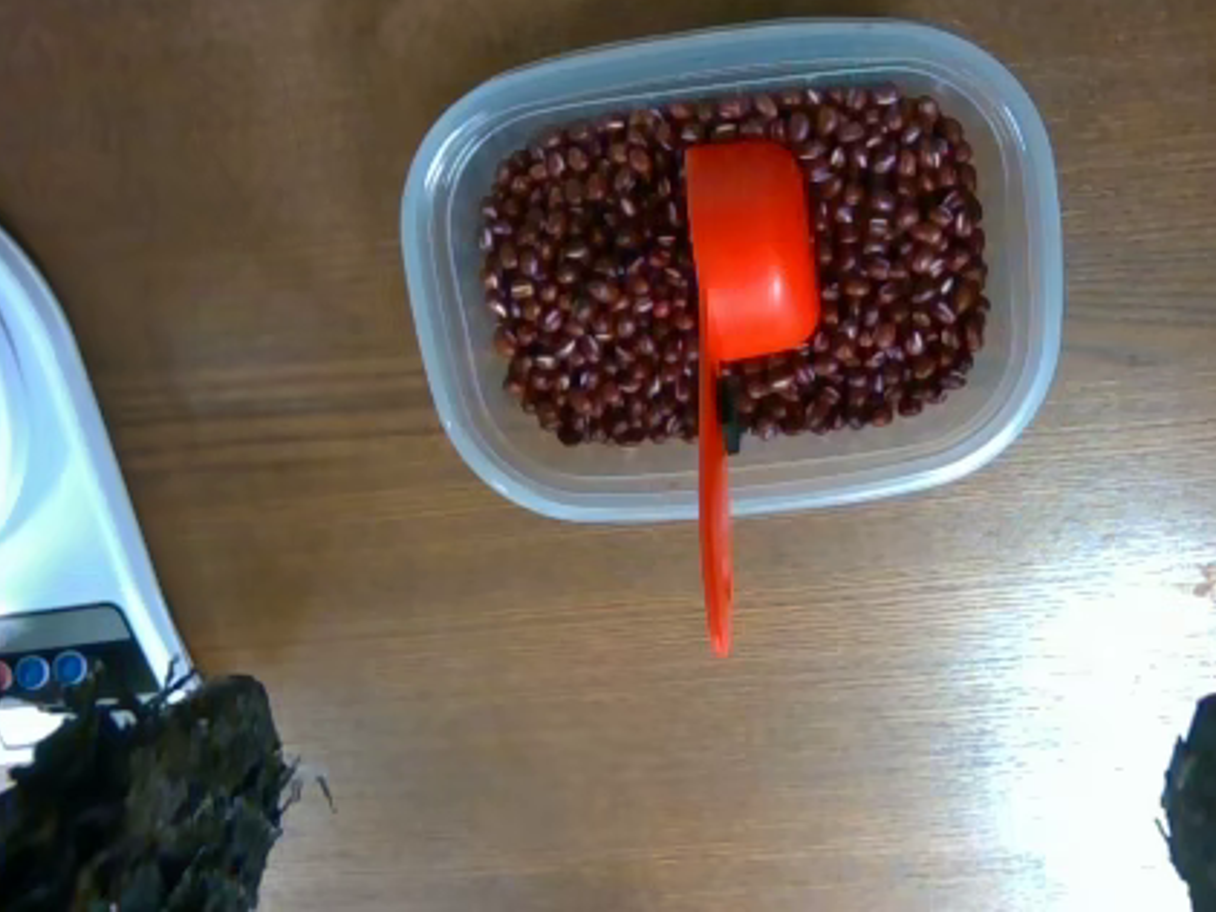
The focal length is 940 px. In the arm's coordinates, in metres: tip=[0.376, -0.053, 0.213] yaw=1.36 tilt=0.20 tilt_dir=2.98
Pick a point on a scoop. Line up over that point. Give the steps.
Scoop: pixel (749, 209)
Spot straight below the gripper: (746, 382)
Offset right in the image ≈ 0.000 m
Offset up in the image ≈ 0.047 m
Image right, in the arm's axes = (cos(yaw), sin(yaw)) = (cos(1.36), sin(1.36)) = (0.209, 0.978)
Image up, in the arm's axes = (-sin(yaw), cos(yaw)) = (-0.978, 0.209)
Move = offset right × image right + offset up × image up = 0.000 × (0.209, 0.978) + 0.047 × (-0.978, 0.209) = (-0.046, 0.010) m
Goal = tip + move = (0.376, -0.053) + (-0.046, 0.010) = (0.330, -0.043) m
Distance to move = √((-0.046)² + 0.010²) = 0.047 m
Lined up before the move (within 0.02 m)? 0.047 ≥ 0.02, so no
